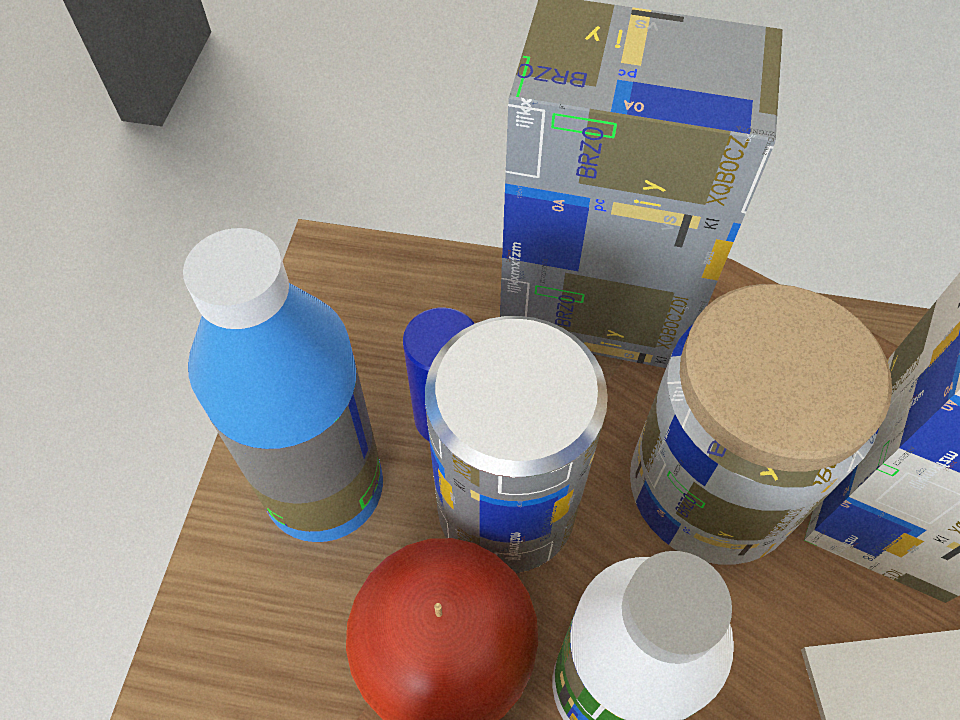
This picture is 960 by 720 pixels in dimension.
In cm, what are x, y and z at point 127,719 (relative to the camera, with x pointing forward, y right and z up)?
(35.5, -15.0, -15.3)

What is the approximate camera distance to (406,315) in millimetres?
461

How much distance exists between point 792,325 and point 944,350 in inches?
2.07

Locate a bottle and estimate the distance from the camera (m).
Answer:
(646, 641), 0.239 m

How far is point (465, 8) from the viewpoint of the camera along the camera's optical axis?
6.466ft

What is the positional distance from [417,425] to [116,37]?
1.478 m

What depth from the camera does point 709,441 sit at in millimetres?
308

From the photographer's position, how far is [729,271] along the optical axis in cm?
47.5

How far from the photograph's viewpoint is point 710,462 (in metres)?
0.310

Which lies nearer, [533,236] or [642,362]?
[533,236]

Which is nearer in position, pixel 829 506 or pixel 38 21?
pixel 829 506

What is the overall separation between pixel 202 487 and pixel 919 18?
2.122 m

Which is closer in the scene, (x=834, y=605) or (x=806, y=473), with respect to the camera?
(x=806, y=473)

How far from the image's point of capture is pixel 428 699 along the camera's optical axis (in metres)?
0.301

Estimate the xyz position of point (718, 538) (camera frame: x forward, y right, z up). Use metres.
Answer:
(0.356, 0.102, -0.076)

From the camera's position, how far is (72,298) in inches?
60.71

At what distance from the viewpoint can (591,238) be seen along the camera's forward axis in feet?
1.203

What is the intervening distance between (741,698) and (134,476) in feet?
3.974
